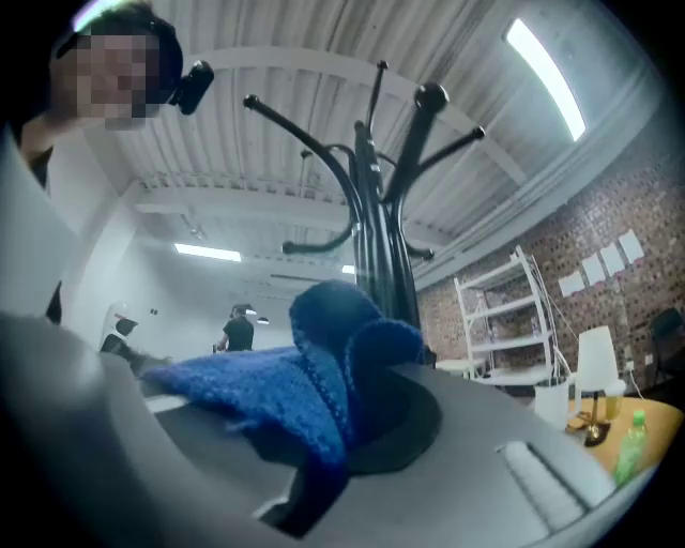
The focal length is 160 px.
Query: What's the range from the camera to the spot at pixel 252,253?
Result: I'd say 3.35 m.
Query: Which object, the spot at pixel 250,245 or the spot at pixel 473,295, has more distance to the camera?
Result: Looks like the spot at pixel 250,245.
Query: From the camera, how far is the spot at pixel 247,225?
Result: Its depth is about 2.52 m.
Query: More than 1.1 m between the camera and the spot at pixel 382,139?
Result: yes
Query: What's the z-distance of the spot at pixel 395,148 from the camera?
Result: It's about 1.43 m away.
Query: What distance is the spot at pixel 293,228 from the camera at?
Result: About 2.64 m.
